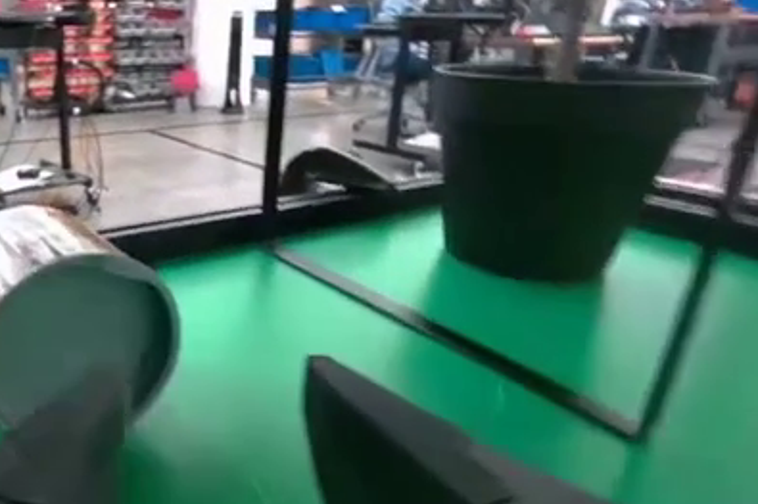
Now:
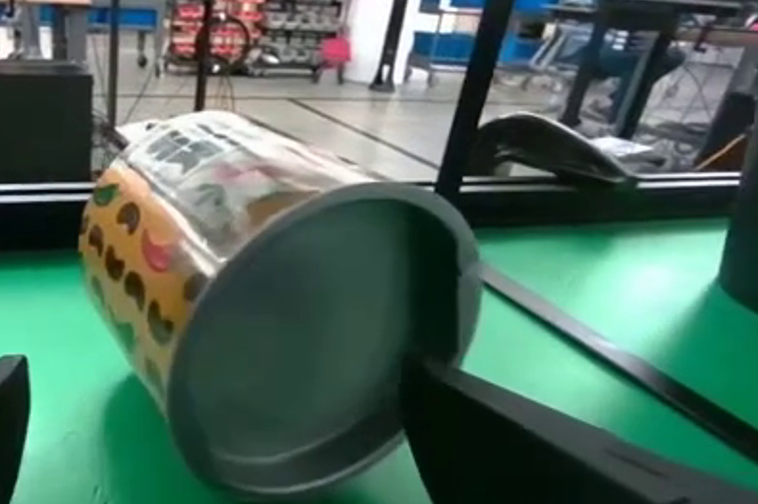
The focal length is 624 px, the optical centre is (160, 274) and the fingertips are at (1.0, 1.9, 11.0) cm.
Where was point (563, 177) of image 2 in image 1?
[349, 189]
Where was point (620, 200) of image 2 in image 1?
[390, 200]
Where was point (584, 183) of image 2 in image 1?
[363, 191]
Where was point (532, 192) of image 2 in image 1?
[329, 203]
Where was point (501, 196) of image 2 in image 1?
[308, 208]
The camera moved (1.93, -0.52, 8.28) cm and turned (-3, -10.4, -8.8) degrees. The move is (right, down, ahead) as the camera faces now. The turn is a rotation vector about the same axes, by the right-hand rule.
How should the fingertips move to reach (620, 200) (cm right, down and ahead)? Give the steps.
Match in image 1: (390, 200)
Lens distortion: small
With the camera's turn undone = (390, 200) rotated by (3, 10.4, 8.8) degrees = (544, 207)
Shift in x = 544 - 620 = -76 px
Pixels from centre = 544 - 160 = 384 px
Depth = (focal length × move right - pixels from centre × move ahead) / shift = (624 × 1.93 - 384 × 8.28) / (-76) = (1204.32 - 3179.52) / (-76) = -1975.2 / (-76) = 26.0 cm
Right of the camera ≈ 19.4 cm
Down from the camera ≈ -3.1 cm
From the fingertips = (right, down, depth) - fingertips = (19.4, -3.1, 26.0) - (1.0, 1.9, 11.0) = (18.4, -5.0, 15.0) cm
Between the fingers? no
